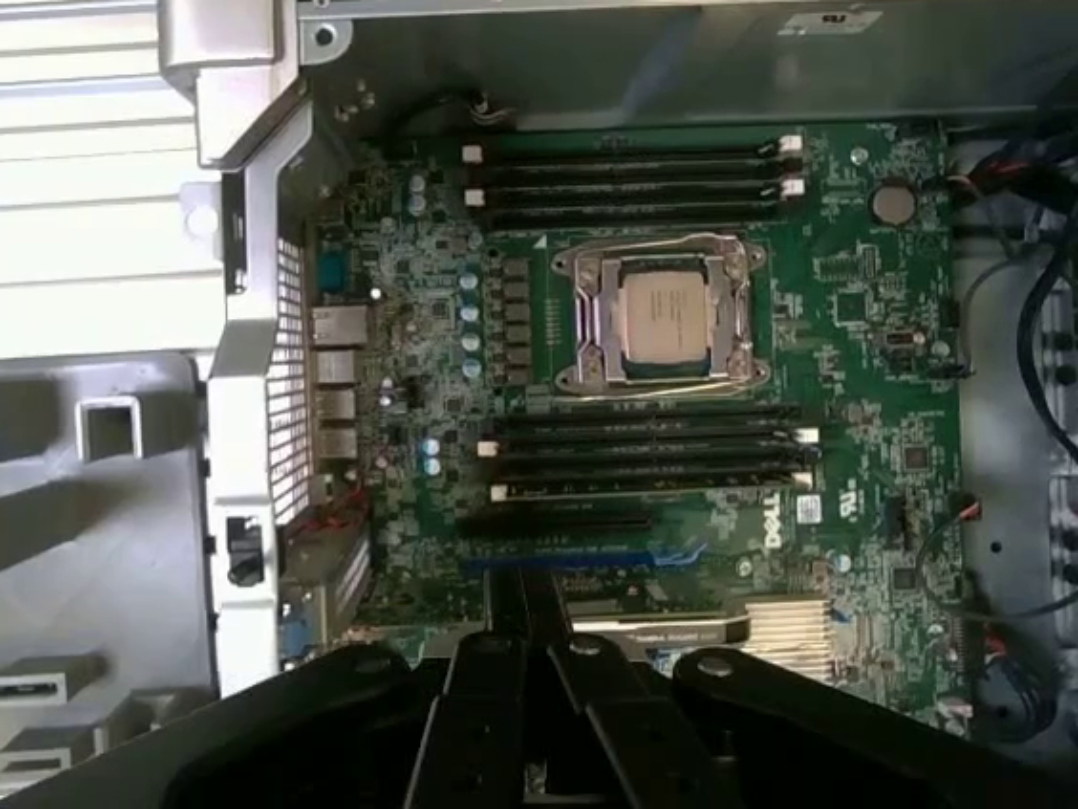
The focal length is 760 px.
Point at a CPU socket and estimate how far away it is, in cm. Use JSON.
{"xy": [664, 303], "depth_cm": 35.3}
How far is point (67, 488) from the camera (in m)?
0.375
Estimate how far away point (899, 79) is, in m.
0.306
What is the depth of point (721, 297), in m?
0.354
